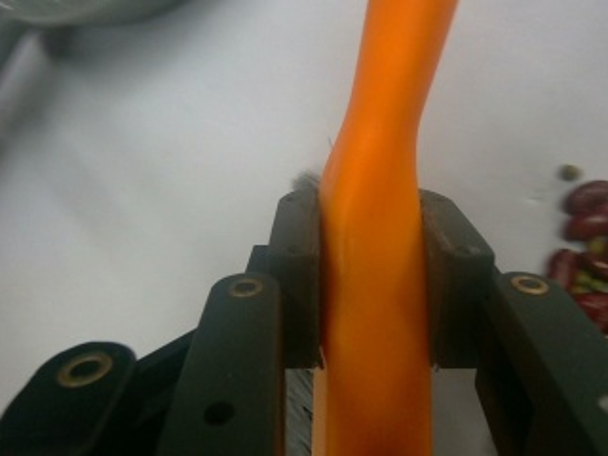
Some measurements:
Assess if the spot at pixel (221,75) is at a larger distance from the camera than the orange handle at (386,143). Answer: Yes
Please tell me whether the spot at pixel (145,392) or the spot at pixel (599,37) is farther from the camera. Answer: spot at pixel (599,37)
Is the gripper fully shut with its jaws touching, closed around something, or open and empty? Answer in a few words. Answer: Closed around something
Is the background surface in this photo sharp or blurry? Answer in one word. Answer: Blurry
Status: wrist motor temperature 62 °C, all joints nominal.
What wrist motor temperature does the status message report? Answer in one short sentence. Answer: The wrist motor temperature is 62 °C.
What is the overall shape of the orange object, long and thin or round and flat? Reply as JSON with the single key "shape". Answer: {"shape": "long and thin"}
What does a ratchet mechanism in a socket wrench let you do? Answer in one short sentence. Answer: It lets you turn a fastener in one direction while swinging the handle back freely.
